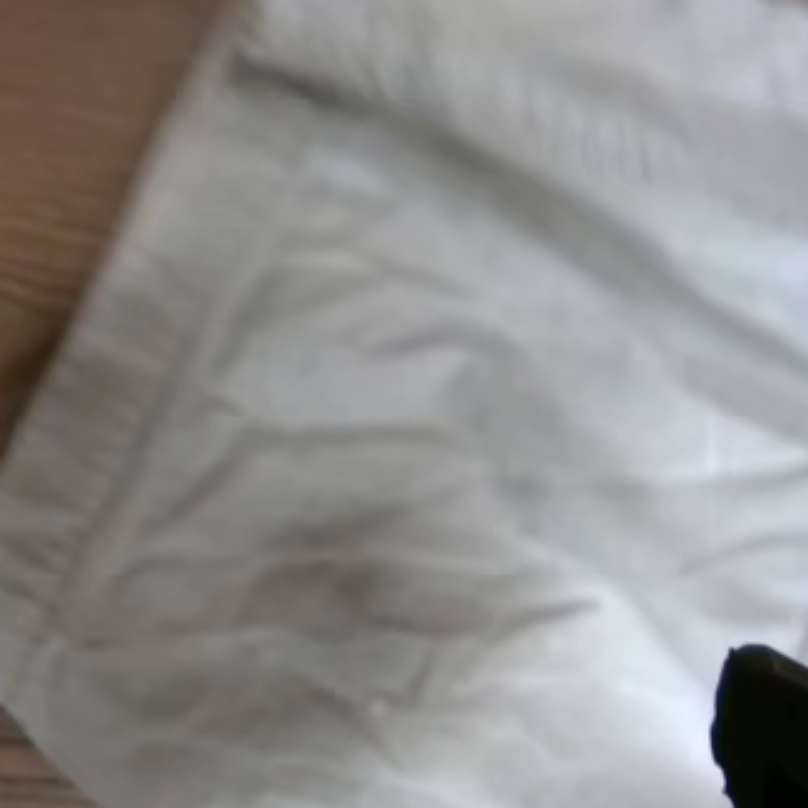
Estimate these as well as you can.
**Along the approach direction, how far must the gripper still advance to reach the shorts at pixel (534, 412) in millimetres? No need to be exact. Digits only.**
130

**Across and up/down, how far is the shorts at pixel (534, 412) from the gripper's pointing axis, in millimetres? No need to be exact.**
55 to the right / 34 down

